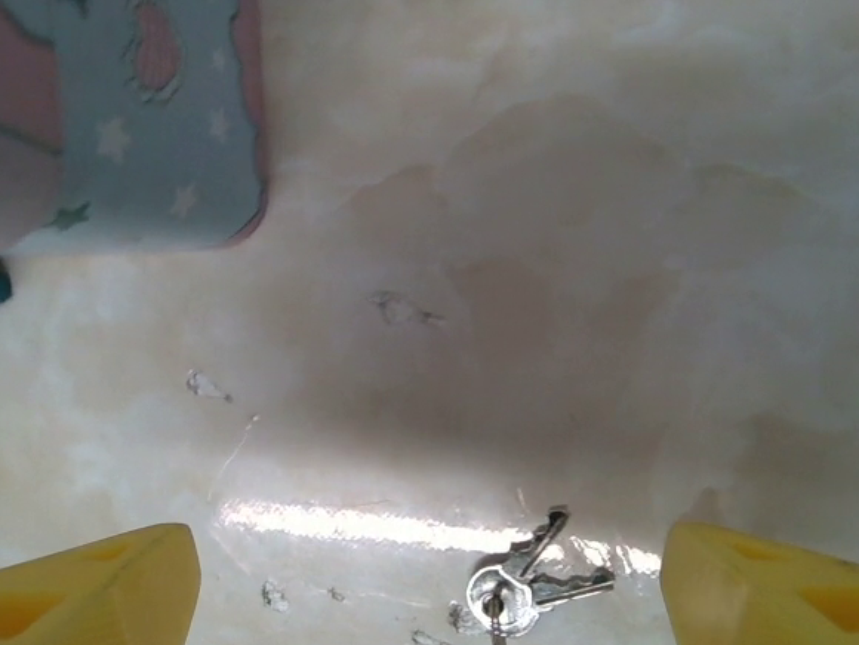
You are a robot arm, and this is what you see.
from the fingertips, is the key @ x=493, y=608 under 10 centimetres away
Yes or no?
yes
